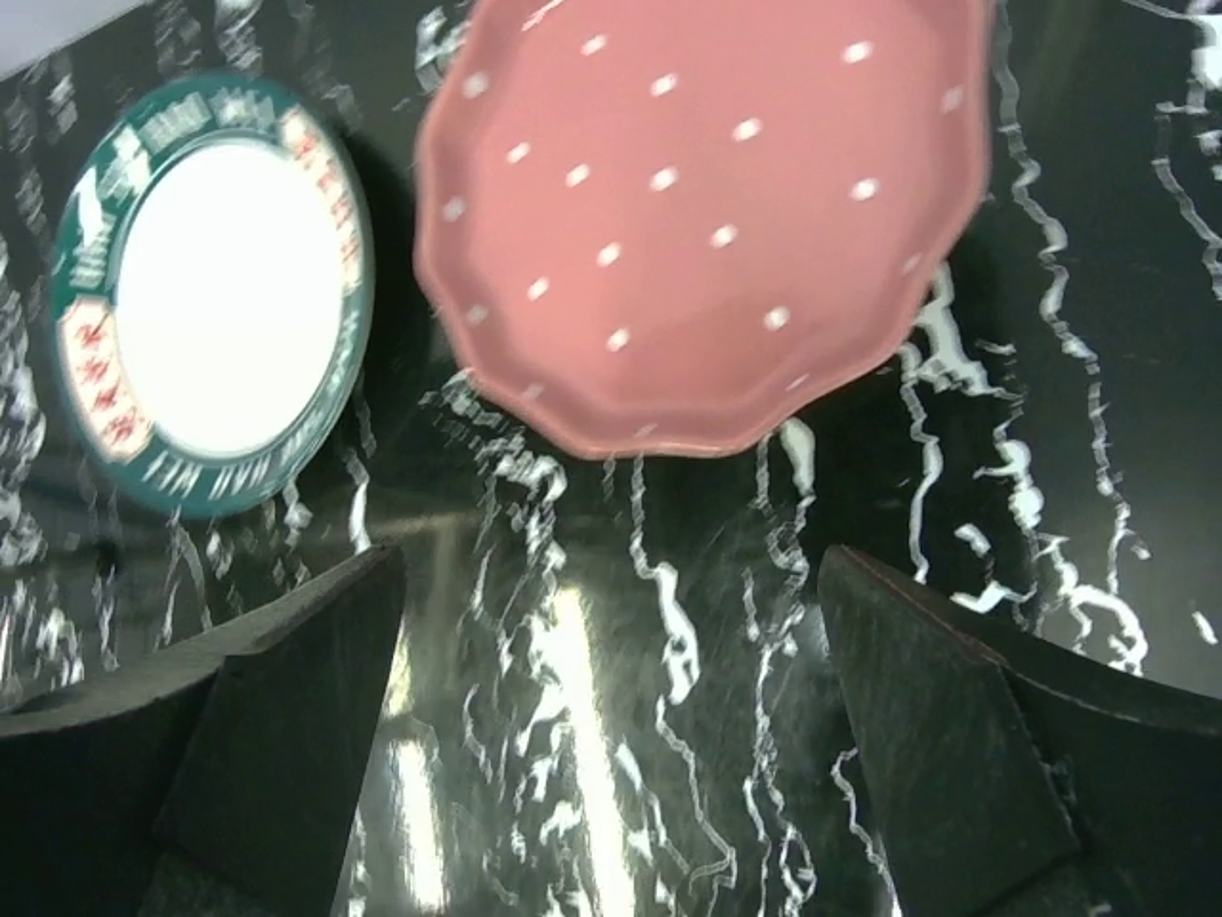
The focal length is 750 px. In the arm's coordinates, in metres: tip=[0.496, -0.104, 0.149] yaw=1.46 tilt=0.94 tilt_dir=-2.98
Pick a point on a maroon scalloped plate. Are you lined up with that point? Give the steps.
Maroon scalloped plate: pixel (707, 213)
Going straight down, the gripper lands at: (742, 527)
Gap right in the picture ≈ -0.004 m
Gap up in the picture ≈ 0.105 m
Picture right, in the arm's axes = (cos(yaw), sin(yaw)) = (cos(1.46), sin(1.46)) = (0.111, 0.994)
Picture up, in the arm's axes = (-sin(yaw), cos(yaw)) = (-0.994, 0.111)
Move = gap right × picture right + gap up × picture up = -0.004 × (0.111, 0.994) + 0.105 × (-0.994, 0.111) = (-0.105, 0.008) m
Target = tip + move = (0.496, -0.104) + (-0.105, 0.008) = (0.391, -0.096) m
Length of the move = √((-0.105)² + 0.008²) = 0.105 m
Lined up (within 0.02 m)? 0.105 ≥ 0.02, so no
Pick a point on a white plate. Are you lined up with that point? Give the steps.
White plate: pixel (212, 287)
Going straight down, the gripper lands at: (742, 527)
Gap right in the picture ≈ -0.255 m
Gap up in the picture ≈ 0.113 m
Picture right, in the arm's axes = (cos(yaw), sin(yaw)) = (cos(1.46), sin(1.46)) = (0.111, 0.994)
Picture up, in the arm's axes = (-sin(yaw), cos(yaw)) = (-0.994, 0.111)
Move = gap right × picture right + gap up × picture up = -0.255 × (0.111, 0.994) + 0.113 × (-0.994, 0.111) = (-0.141, -0.241) m
Target = tip + move = (0.496, -0.104) + (-0.141, -0.241) = (0.355, -0.345) m
Length of the move = √((-0.141)² + (-0.241)²) = 0.279 m
Lined up (within 0.02 m)? 0.279 ≥ 0.02, so no
